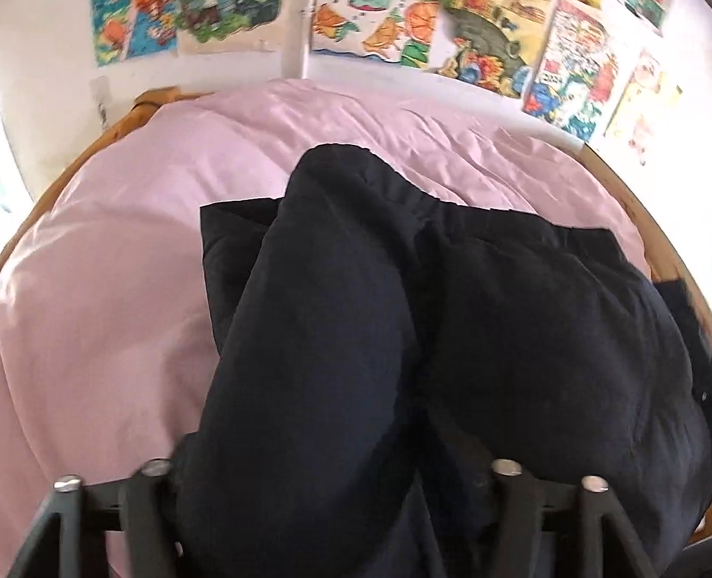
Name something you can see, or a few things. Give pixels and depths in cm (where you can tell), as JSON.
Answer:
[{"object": "large dark navy padded garment", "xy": [523, 331]}, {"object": "pink cover", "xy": [86, 331], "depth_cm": 16.2}]

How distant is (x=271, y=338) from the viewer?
0.320 feet

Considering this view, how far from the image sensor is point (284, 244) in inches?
4.99

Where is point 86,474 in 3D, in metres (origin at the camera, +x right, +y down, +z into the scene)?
(-0.132, 0.089, 0.102)

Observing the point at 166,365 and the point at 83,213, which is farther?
the point at 83,213

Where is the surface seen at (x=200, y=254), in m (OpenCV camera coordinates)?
(-0.130, -0.031, 0.256)

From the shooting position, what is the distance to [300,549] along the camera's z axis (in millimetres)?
62

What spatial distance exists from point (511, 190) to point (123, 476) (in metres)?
0.64

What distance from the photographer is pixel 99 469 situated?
0.11 m

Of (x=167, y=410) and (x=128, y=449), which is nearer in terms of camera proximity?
(x=128, y=449)

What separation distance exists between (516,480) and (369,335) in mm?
69

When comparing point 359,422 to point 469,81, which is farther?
point 469,81

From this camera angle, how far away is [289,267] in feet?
0.39

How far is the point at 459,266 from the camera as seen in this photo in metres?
0.15

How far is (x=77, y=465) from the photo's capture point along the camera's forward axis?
0.10 metres

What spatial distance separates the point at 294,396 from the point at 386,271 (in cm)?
7.2

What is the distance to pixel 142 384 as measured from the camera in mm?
154

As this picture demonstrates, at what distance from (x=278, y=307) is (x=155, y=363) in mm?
121
